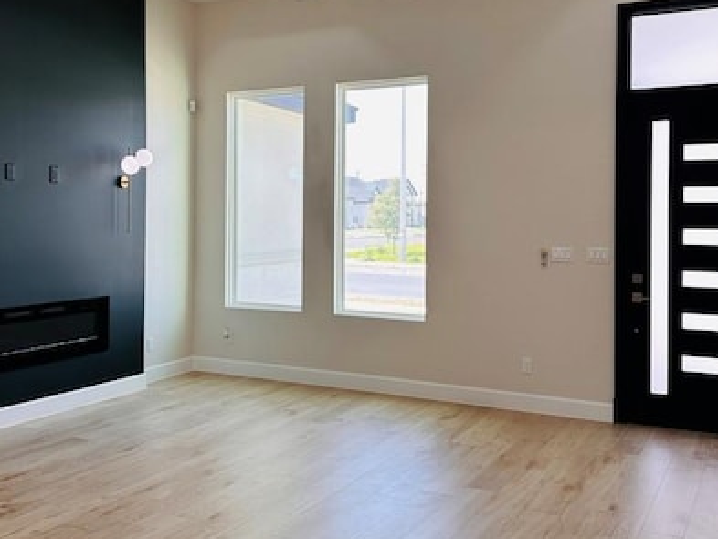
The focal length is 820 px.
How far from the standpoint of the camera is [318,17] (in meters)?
6.79

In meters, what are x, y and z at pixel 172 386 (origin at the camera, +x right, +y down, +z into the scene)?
(-1.55, 0.97, 6.82)

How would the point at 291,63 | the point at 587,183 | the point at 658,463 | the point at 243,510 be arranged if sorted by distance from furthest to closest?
the point at 291,63
the point at 587,183
the point at 658,463
the point at 243,510

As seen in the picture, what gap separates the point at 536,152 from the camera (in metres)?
6.05

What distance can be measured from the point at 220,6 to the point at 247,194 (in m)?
1.70

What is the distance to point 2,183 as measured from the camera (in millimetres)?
5316

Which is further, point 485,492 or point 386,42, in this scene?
point 386,42

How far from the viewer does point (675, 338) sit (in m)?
5.71

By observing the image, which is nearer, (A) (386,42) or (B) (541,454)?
(B) (541,454)

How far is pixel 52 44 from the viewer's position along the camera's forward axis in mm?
5669

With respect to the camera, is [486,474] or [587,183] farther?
[587,183]

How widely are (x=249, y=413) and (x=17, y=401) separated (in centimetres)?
160

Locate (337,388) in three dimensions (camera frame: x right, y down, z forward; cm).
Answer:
(-19, 98, 687)

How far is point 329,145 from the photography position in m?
6.87

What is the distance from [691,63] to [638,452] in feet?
8.47

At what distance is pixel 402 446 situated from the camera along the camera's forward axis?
205 inches

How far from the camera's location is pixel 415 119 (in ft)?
21.6

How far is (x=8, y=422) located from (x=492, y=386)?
3458mm

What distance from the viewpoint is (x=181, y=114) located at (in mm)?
7213

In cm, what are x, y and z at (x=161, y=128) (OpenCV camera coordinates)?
(-170, -121, 696)

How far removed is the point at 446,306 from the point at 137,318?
249cm

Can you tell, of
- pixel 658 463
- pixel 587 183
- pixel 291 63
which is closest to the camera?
pixel 658 463

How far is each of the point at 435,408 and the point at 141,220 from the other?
2781 mm
